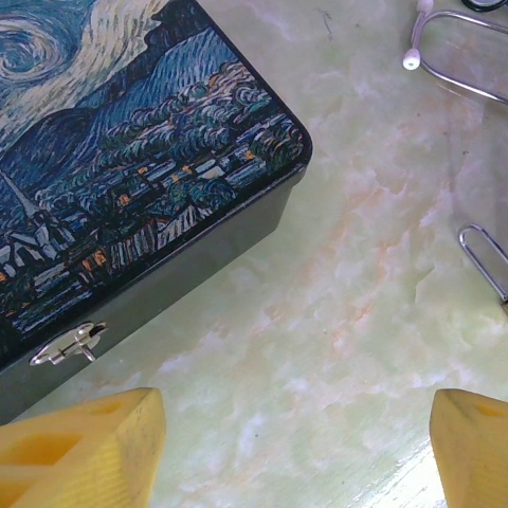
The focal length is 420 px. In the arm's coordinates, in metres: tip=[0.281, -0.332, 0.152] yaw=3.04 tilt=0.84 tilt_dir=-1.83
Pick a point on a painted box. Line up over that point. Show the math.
Painted box: at (128, 156)
Spot straight below the gripper: (252, 387)
Error right in the picture ≈ -0.058 m
Error up in the picture ≈ 0.083 m
Picture right, in the arm's axes = (cos(yaw), sin(yaw)) = (cos(3.04), sin(3.04)) = (-0.995, 0.101)
Picture up, in the arm's axes = (-sin(yaw), cos(yaw)) = (-0.101, -0.995)
Move = error right · picture right + error up · picture up = -0.058 · (-0.995, 0.101) + 0.083 · (-0.101, -0.995) = (0.049, -0.088) m
New position = tip + move = (0.281, -0.332) + (0.049, -0.088) = (0.330, -0.420) m
Distance to move = √(0.049² + (-0.088)²) = 0.101 m
Already lined up (within 0.02 m)? 0.101 ≥ 0.02, so no
